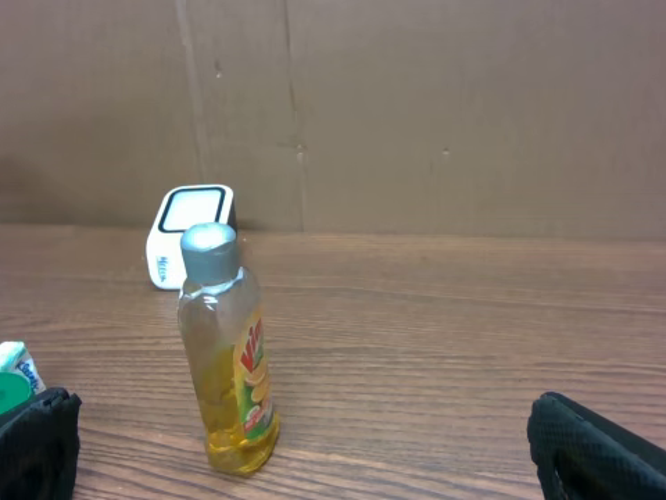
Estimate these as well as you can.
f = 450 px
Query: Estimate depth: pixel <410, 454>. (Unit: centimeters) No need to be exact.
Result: Roughly 30 cm
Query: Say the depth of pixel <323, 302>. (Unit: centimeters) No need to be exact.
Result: Roughly 48 cm
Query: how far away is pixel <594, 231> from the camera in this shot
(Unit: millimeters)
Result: Roughly 578 mm
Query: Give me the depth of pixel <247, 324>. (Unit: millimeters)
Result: Roughly 259 mm
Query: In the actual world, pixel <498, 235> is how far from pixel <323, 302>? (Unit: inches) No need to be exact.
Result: Roughly 11 in
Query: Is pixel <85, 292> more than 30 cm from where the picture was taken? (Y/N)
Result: Y
